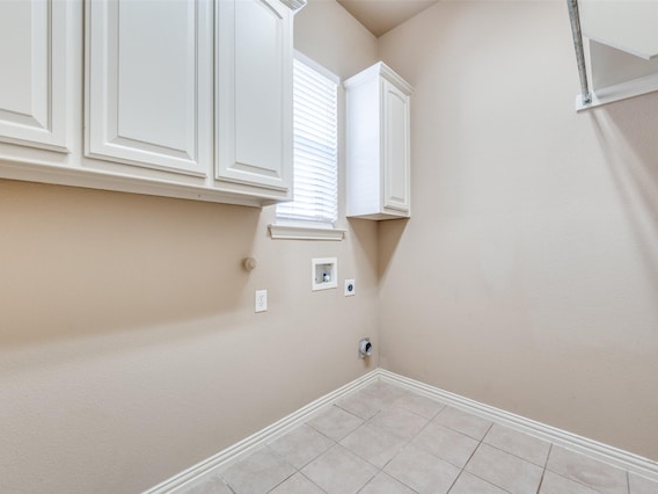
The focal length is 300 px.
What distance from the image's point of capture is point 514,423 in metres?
1.97

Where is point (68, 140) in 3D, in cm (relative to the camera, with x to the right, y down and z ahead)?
(-79, -32, 88)

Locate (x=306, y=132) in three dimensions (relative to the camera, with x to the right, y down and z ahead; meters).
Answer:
(-0.16, -0.79, 2.09)

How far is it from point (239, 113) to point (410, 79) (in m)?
1.76

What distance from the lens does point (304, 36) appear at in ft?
6.73

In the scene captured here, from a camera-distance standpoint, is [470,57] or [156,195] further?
[470,57]

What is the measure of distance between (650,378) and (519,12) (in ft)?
7.32

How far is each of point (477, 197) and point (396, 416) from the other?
5.24 ft

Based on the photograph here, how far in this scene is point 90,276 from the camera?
3.82 ft

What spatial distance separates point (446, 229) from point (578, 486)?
154cm

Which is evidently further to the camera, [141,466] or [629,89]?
[629,89]

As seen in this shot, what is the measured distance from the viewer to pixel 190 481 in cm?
144

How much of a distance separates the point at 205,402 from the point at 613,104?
8.64ft

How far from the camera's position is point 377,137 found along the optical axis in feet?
7.20

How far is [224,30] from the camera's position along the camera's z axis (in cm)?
125

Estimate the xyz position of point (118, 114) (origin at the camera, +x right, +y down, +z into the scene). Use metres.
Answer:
(-0.69, -0.44, 0.97)

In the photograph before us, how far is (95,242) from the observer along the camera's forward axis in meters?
1.18

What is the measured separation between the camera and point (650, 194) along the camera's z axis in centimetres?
160

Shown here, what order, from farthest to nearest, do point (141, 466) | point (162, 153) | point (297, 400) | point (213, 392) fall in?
1. point (297, 400)
2. point (213, 392)
3. point (141, 466)
4. point (162, 153)

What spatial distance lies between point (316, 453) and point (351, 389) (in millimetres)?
725

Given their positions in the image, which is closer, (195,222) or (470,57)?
(195,222)

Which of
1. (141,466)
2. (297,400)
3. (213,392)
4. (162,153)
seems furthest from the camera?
(297,400)

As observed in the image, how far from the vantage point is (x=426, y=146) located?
2.38 meters
